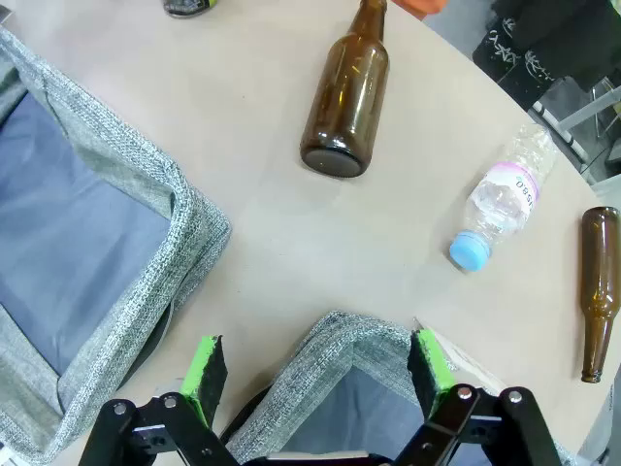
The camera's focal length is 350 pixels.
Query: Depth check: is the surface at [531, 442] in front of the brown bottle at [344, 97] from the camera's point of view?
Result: Yep
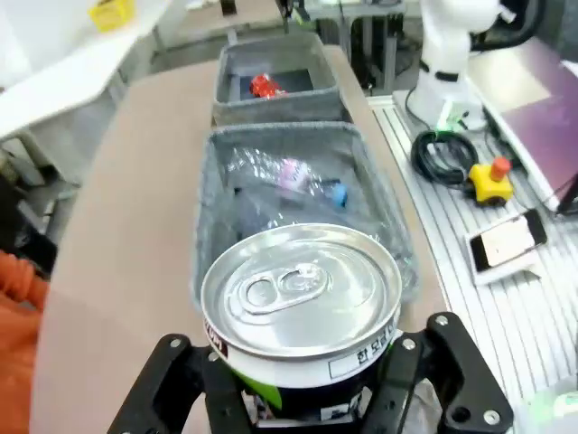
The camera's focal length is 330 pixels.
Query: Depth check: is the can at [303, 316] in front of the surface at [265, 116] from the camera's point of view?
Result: Yep
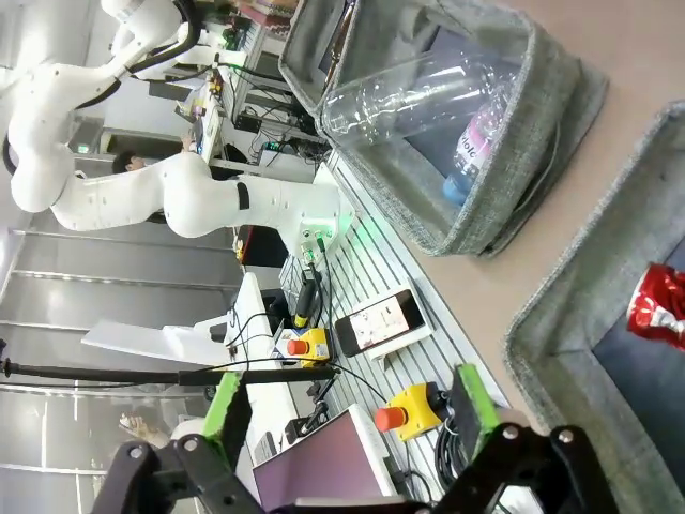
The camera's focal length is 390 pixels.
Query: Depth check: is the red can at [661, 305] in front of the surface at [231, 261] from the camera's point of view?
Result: Yep
